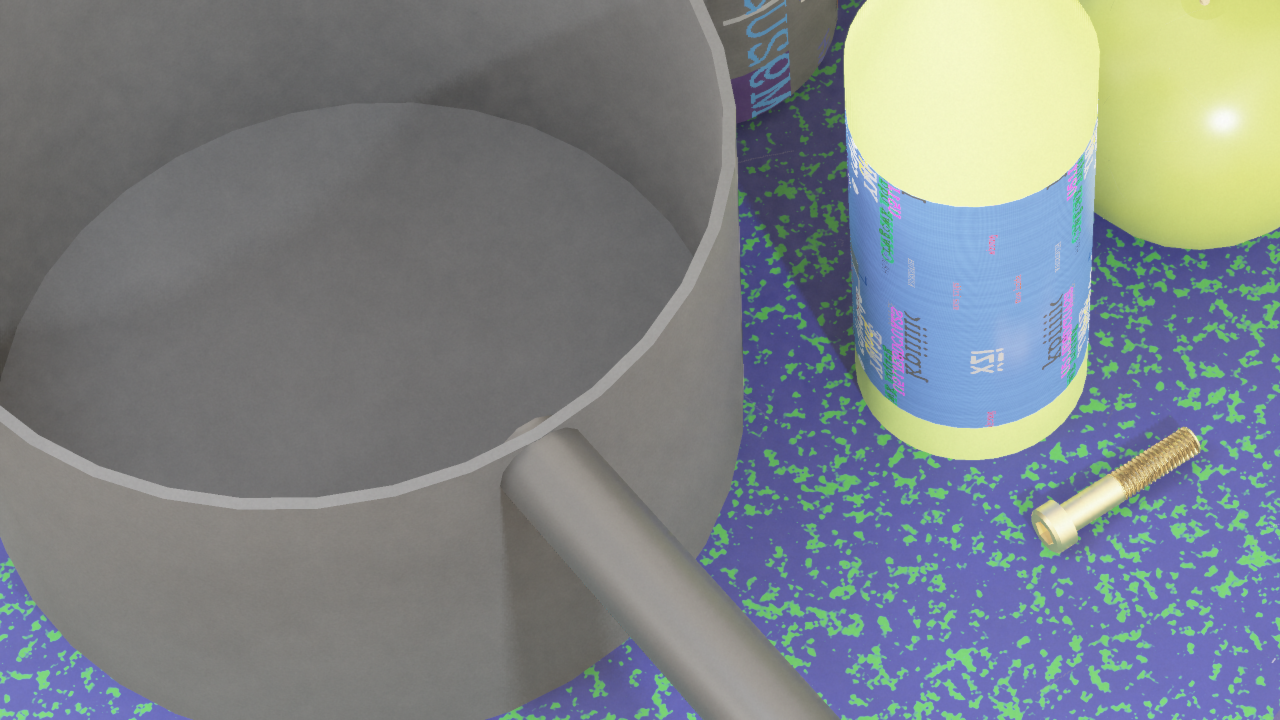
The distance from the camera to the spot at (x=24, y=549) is 107.2 cm.
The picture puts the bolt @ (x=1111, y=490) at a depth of 109.6 cm.
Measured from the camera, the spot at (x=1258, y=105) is 109.0 cm away.
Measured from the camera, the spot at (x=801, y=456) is 111.9 cm away.
